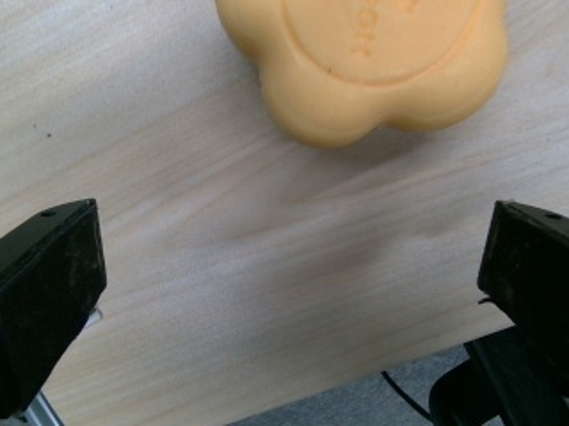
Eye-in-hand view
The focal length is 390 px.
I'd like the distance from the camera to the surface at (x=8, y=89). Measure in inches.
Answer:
4.5
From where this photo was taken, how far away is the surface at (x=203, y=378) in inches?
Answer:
5.4
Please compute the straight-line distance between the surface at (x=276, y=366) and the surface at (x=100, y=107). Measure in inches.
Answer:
4.1
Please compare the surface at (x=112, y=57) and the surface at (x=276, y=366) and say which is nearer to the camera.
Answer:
surface at (x=112, y=57)
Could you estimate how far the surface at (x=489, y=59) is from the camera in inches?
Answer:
3.1
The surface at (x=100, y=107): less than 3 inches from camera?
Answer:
no
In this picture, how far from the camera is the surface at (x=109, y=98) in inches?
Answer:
4.5
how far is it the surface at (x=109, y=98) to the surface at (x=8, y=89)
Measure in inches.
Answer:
1.3
